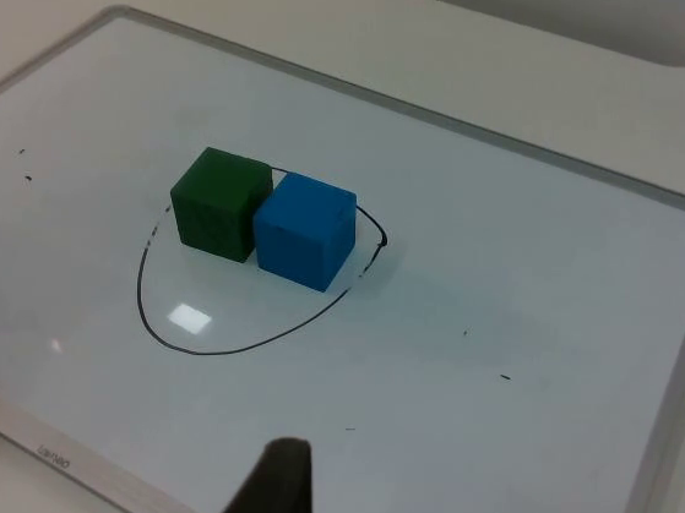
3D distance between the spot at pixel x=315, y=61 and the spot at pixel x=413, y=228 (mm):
229
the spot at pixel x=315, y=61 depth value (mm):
682
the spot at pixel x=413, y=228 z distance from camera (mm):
531
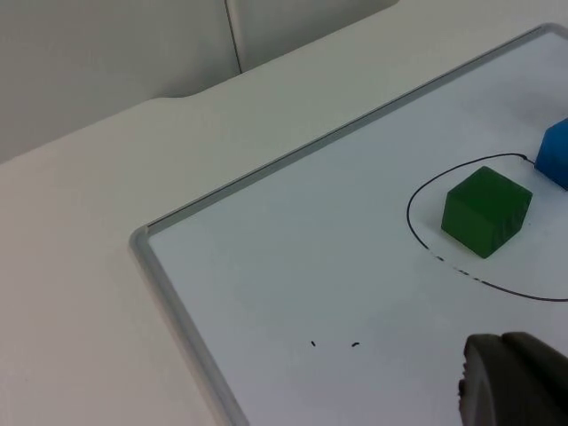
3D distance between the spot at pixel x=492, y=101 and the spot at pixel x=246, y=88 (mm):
296
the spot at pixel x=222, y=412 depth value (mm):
421
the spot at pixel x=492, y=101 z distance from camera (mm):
614
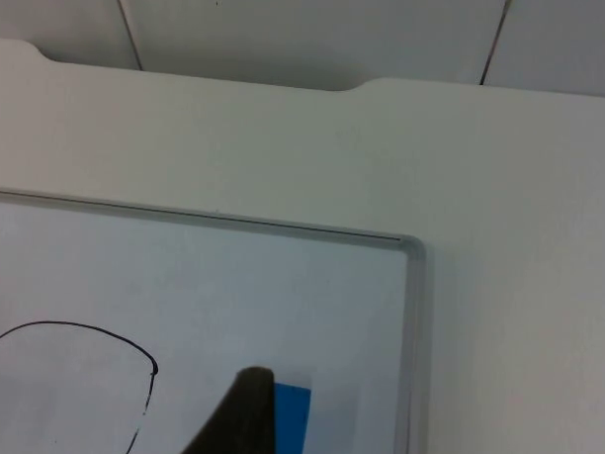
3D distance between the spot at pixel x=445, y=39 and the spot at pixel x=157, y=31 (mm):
309
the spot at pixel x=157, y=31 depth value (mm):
673
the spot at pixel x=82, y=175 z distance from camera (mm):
612
